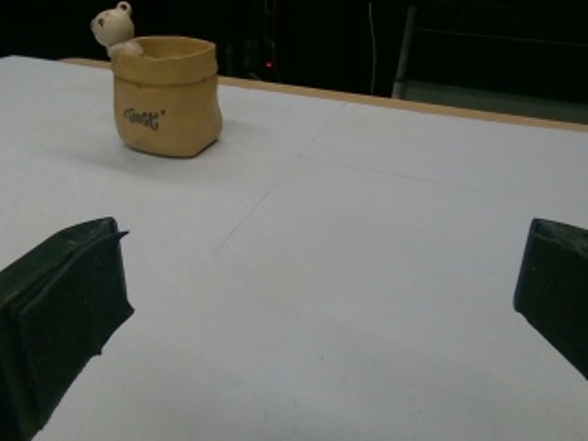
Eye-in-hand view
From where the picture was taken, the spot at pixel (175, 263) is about 0.211 meters away.
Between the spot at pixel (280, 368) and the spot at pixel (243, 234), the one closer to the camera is the spot at pixel (280, 368).
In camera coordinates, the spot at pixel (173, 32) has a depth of 1.422 meters.
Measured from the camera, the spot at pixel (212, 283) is 0.200 meters away.
